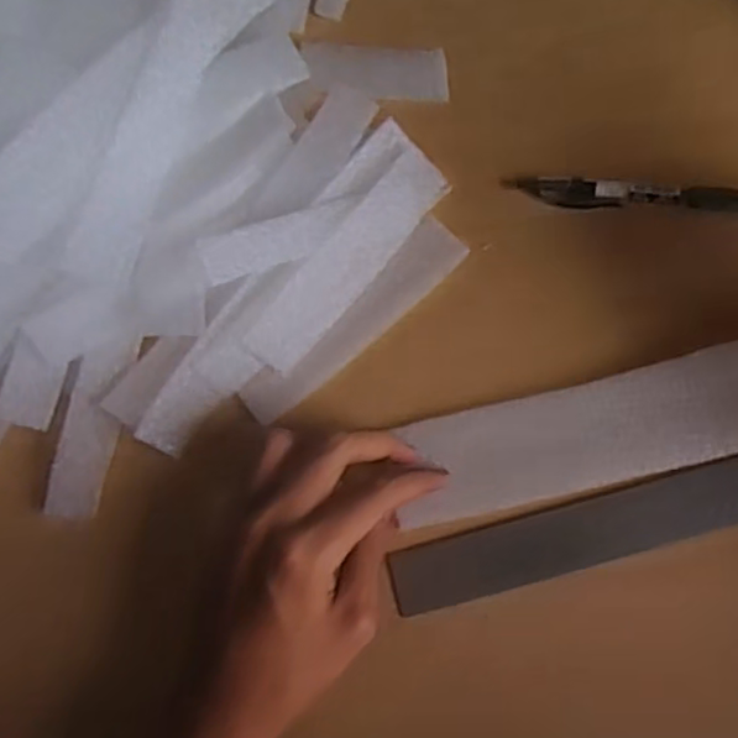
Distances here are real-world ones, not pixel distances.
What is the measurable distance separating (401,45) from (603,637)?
333 mm

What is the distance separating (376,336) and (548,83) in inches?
6.81

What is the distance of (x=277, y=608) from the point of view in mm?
325

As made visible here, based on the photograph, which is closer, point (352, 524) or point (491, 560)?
point (352, 524)

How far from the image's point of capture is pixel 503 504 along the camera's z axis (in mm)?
381

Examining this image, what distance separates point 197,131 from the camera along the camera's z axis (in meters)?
0.395

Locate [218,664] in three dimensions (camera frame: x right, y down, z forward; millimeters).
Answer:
(-59, 119, 334)

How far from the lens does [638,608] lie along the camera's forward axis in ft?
1.219

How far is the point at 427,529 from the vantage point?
1.238ft

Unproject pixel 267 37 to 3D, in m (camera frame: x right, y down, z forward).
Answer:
(-0.048, -0.162, 0.402)

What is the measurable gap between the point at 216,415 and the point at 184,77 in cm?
16.1

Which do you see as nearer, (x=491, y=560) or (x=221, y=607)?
(x=221, y=607)

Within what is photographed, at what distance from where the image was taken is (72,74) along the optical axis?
377mm

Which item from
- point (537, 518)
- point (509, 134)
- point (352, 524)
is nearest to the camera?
point (352, 524)

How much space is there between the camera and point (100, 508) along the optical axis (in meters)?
0.412

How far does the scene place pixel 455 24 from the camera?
449mm

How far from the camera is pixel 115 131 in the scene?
38.0 centimetres

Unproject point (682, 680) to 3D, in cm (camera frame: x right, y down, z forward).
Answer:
(14.7, 14.6, 36.1)

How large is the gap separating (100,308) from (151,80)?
0.107m

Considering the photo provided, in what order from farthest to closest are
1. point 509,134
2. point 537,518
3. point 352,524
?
point 509,134, point 537,518, point 352,524

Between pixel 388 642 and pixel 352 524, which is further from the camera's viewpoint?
pixel 388 642

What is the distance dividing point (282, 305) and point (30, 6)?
0.168 m

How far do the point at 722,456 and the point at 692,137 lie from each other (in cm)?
17.4
